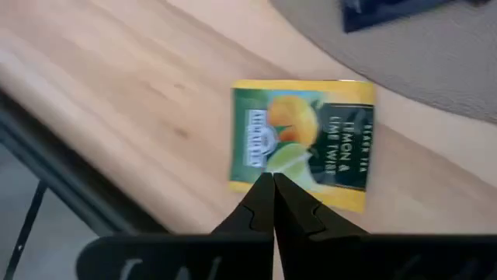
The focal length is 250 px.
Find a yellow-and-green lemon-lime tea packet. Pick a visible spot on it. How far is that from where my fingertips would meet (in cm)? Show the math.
Where the fingertips would meet: pixel (273, 186), depth: about 11.0 cm
Yellow-and-green lemon-lime tea packet: pixel (303, 124), depth: about 13.4 cm
Ahead = object depth - fingertip depth = 13.4 - 11.0 = 2.4 cm
Right of the fingertips: about 1.8 cm
Down from the fingertips: about -2.9 cm
Straight-line distance = sqrt(ahead^2 + right^2 + down^2) = sqrt(2.4^2 + 1.8^2 + (-2.9)^2) = 4.2 cm
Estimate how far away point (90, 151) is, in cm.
19.3
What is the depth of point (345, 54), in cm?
12.6
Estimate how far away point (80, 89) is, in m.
0.190
